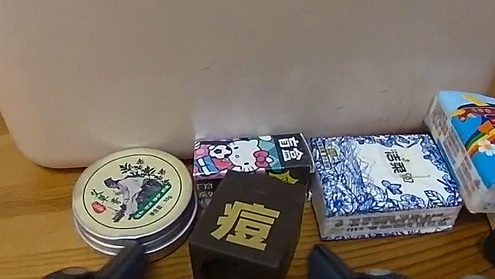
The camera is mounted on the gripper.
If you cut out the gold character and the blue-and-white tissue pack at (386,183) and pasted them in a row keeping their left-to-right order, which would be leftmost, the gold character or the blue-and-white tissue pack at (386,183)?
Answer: the gold character
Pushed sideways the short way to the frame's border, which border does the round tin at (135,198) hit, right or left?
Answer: left
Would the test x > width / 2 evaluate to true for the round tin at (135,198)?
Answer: no
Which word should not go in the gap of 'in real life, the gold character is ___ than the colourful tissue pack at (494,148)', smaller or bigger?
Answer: bigger
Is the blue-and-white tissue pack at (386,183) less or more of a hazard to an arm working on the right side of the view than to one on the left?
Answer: more
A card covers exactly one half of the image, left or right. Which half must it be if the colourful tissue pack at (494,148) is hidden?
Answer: right
